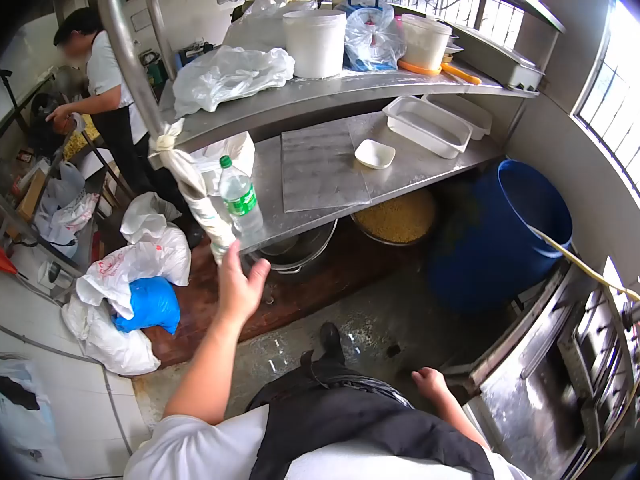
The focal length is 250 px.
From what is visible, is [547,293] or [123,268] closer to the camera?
[547,293]

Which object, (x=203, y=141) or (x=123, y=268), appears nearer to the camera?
(x=203, y=141)

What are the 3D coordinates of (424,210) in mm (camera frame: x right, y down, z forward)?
(639, -182, 1406)

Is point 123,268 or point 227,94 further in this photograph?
point 123,268

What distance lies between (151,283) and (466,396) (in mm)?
1587

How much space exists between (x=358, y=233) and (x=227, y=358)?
1.141 m

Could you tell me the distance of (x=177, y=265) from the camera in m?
1.387

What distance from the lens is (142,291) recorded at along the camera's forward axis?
1.042 meters

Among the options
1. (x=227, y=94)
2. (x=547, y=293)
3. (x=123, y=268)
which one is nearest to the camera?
(x=227, y=94)

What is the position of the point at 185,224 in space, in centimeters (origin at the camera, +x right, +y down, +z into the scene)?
(-96.4, -11.4, 158.2)

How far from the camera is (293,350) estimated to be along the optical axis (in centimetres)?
130.8

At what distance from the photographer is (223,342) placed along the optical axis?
0.398 m

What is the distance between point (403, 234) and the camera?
1358 millimetres

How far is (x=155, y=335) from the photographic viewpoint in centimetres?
119.9

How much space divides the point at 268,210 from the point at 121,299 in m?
0.788

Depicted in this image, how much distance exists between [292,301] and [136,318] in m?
0.905

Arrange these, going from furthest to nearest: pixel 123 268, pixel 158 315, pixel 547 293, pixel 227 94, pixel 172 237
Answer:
pixel 172 237 > pixel 158 315 > pixel 123 268 > pixel 547 293 > pixel 227 94

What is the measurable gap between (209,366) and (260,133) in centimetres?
96.6

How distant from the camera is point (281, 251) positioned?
1.152 metres

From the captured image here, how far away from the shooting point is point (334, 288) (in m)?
1.492

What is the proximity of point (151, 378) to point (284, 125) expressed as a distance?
2.012 metres

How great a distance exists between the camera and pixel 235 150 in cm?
85.5

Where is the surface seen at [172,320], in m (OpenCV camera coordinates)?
(-0.900, 0.480, 1.243)
